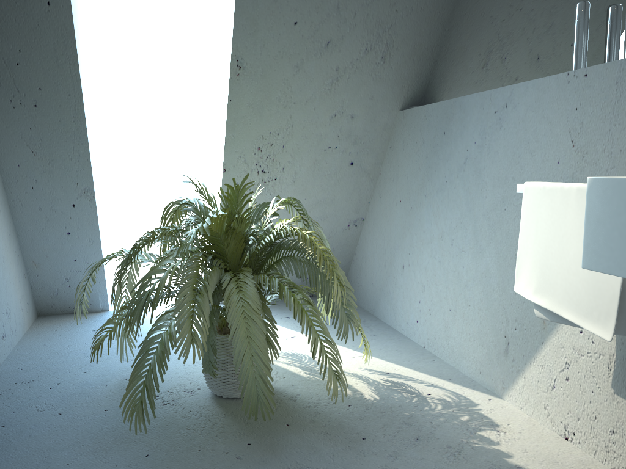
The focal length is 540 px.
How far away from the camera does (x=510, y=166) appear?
6.78ft

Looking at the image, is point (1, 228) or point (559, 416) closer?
point (559, 416)

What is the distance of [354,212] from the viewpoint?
3.42 meters

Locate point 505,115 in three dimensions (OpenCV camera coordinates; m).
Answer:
(0.74, -0.46, 2.08)

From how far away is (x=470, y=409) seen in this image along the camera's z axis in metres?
2.07

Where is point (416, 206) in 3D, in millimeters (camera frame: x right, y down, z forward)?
(536, -147, 2804)

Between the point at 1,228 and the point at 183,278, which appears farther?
the point at 1,228

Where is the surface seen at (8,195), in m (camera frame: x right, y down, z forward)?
(-1.55, -0.20, 2.75)

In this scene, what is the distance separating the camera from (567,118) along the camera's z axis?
1.77m

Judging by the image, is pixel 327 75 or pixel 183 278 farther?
pixel 327 75

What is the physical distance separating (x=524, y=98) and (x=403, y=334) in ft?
4.91

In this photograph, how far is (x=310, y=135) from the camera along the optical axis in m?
2.93

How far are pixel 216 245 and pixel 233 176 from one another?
102 centimetres

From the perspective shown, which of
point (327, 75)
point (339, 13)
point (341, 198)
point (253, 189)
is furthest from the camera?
point (341, 198)

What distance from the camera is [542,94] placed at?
1883 millimetres

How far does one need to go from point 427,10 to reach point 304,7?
605 mm

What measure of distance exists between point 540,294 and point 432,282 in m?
1.06

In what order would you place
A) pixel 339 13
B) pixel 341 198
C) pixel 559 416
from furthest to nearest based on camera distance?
pixel 341 198 > pixel 339 13 > pixel 559 416

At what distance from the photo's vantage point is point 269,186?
3113 mm

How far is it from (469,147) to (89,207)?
198 centimetres

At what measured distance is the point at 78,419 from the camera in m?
1.99

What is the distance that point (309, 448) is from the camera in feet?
5.84

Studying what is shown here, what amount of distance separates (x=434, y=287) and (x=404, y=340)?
0.41 m
